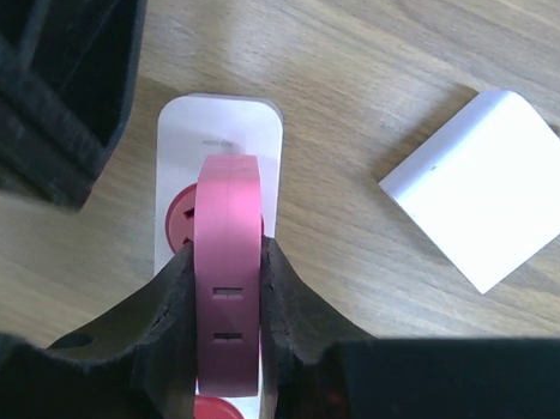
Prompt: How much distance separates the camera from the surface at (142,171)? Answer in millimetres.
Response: 200

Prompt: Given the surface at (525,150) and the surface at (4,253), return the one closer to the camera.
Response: surface at (525,150)

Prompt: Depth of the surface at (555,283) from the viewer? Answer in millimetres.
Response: 217

